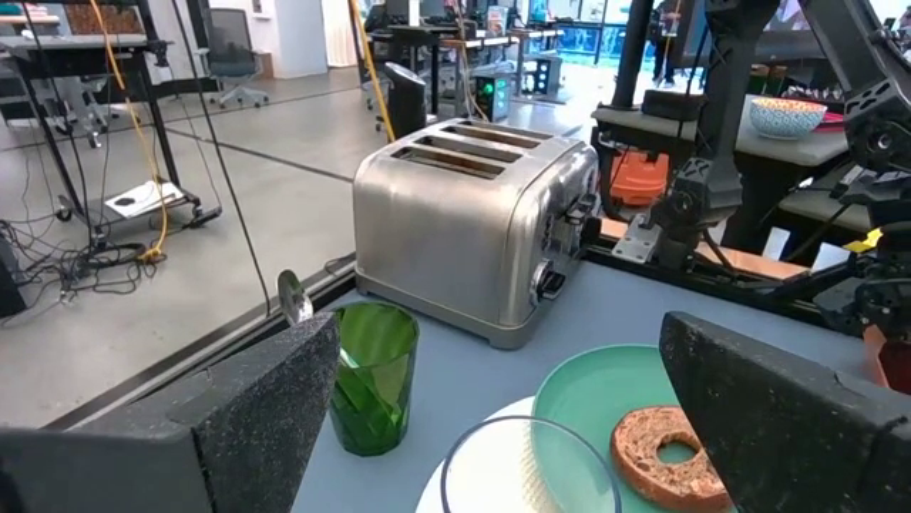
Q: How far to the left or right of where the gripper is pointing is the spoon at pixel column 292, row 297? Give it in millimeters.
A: For the spoon at pixel column 292, row 297: 142 mm to the left.
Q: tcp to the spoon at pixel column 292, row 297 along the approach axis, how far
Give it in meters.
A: 0.232 m or so.
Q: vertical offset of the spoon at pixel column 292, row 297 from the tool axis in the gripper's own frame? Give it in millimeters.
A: The TCP, moving up or down in the gripper's own frame to center on the spoon at pixel column 292, row 297, needs to go 95 mm down.
